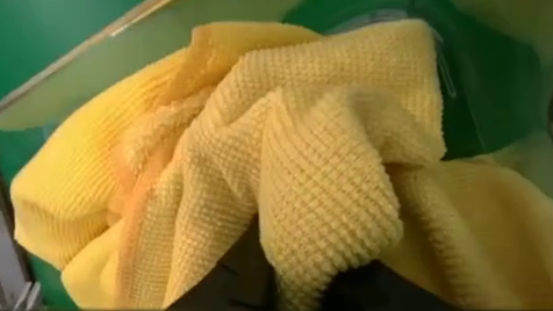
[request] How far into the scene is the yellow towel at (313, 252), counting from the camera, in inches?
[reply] 2.8
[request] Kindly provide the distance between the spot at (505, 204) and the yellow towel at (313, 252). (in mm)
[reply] 79
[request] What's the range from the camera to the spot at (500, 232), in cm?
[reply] 11.4
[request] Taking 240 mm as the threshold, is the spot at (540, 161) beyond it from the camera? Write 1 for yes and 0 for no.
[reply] 0
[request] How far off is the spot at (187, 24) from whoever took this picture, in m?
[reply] 0.181
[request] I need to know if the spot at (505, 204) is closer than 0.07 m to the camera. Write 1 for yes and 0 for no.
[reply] 0
